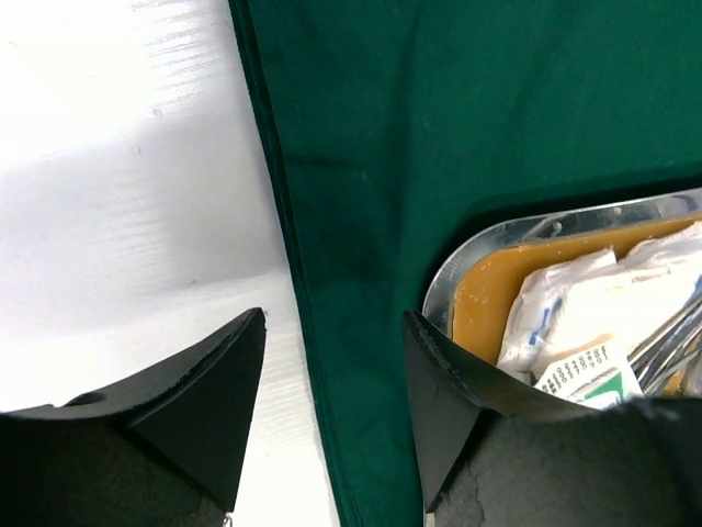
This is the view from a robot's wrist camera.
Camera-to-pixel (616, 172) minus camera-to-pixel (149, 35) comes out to 52 millimetres.
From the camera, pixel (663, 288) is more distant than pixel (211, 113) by 45 millimetres.
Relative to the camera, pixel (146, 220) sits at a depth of 150 millimetres.
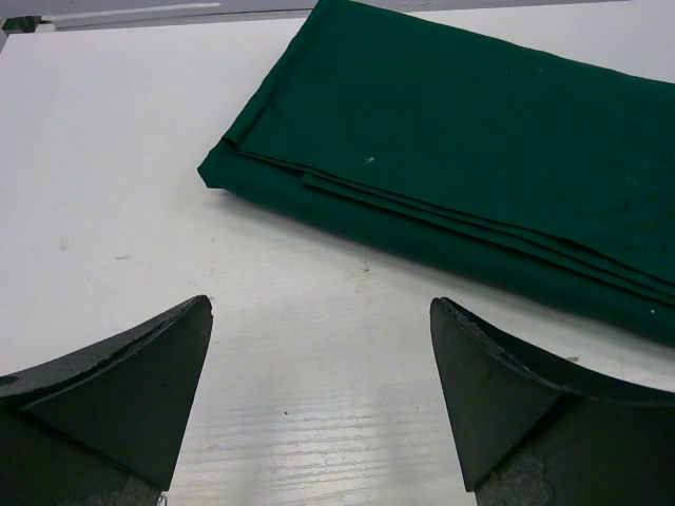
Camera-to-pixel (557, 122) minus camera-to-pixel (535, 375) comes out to 182 millimetres.
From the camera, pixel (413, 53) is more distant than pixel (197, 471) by 94 millimetres.
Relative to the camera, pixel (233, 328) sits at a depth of 233 millimetres.
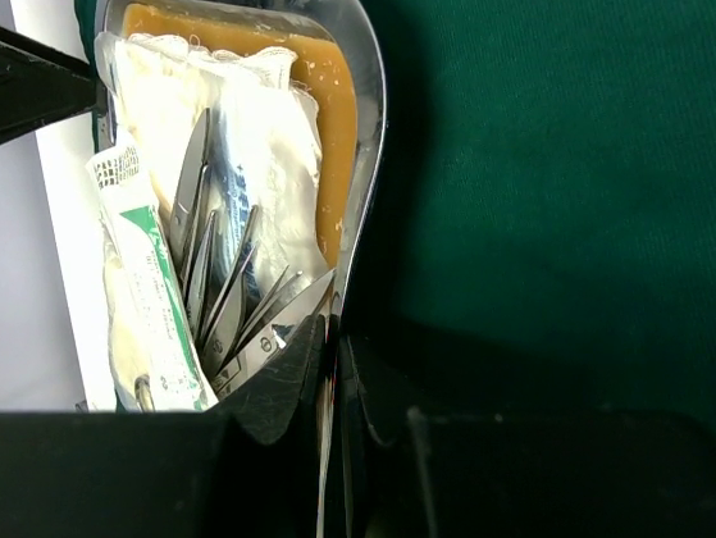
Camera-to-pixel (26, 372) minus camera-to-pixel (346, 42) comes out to 370 millimetres.
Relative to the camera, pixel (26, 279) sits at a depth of 464 millimetres.
